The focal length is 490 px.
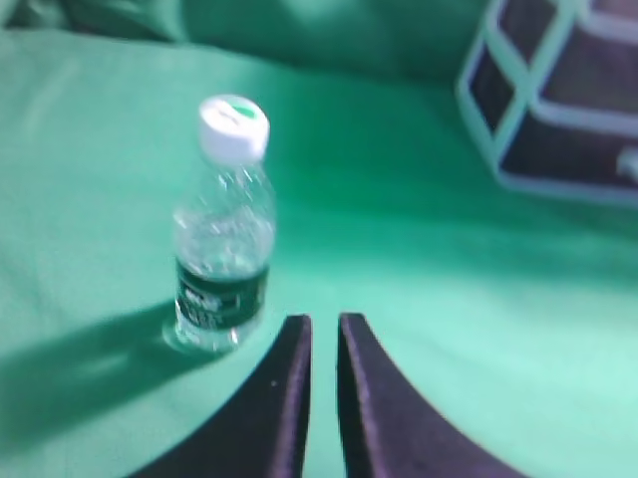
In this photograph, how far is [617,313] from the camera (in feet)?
1.407

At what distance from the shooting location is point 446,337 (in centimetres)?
38.0

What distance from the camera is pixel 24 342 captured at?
0.323 m

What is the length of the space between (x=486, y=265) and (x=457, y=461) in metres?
0.408

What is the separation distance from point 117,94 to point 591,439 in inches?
21.73

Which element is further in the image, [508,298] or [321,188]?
[321,188]

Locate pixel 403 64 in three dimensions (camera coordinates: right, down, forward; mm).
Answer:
(122, -230, 714)

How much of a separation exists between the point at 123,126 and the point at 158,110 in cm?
4.9

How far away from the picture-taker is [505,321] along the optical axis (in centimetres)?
40.2

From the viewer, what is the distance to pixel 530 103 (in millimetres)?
504

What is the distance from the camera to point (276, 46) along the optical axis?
68.1 centimetres

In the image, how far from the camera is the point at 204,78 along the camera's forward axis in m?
0.617

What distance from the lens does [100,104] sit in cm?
53.6

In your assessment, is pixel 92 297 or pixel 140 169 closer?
pixel 92 297

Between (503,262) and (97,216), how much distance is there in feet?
1.185

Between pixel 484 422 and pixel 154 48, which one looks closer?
pixel 484 422

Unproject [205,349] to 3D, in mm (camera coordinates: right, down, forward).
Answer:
(-78, 87, 337)
